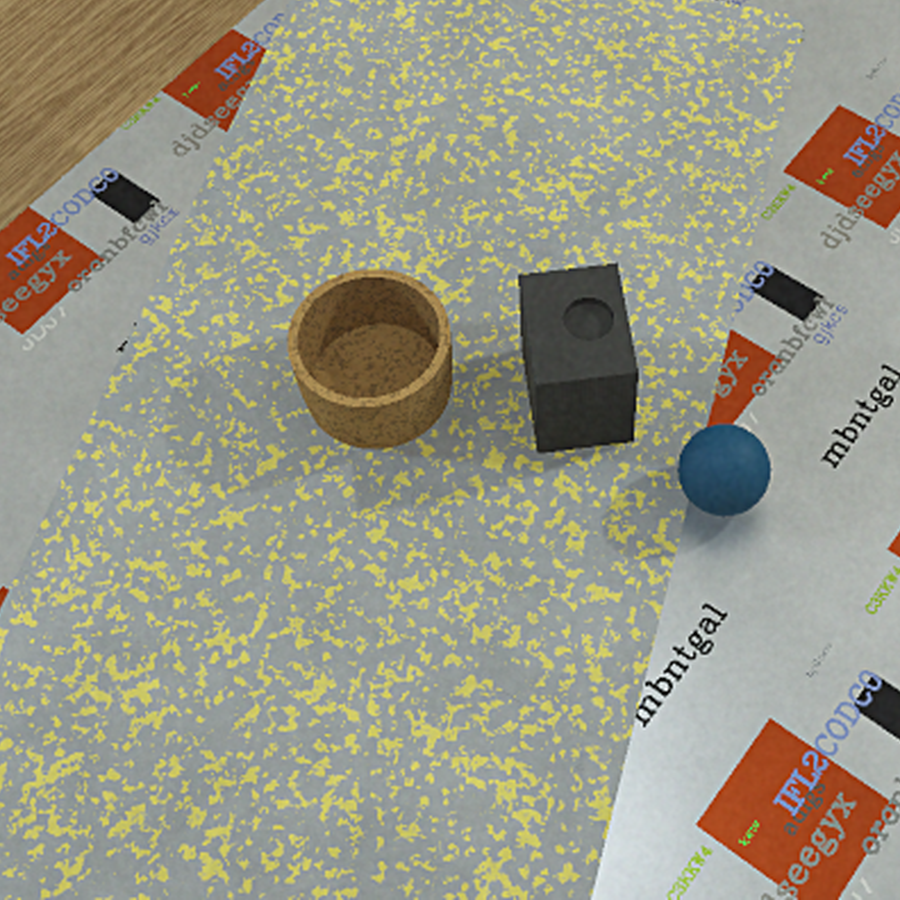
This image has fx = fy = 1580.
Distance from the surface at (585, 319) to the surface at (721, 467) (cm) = 9.2
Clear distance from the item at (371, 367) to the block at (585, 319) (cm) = 3.4
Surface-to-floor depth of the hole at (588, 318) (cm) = 0.5
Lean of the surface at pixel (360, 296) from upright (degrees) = 1
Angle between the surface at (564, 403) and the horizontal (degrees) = 90
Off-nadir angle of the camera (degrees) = 28
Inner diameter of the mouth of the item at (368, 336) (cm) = 6.7
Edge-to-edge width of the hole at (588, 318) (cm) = 2.3
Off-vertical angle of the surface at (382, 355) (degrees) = 90
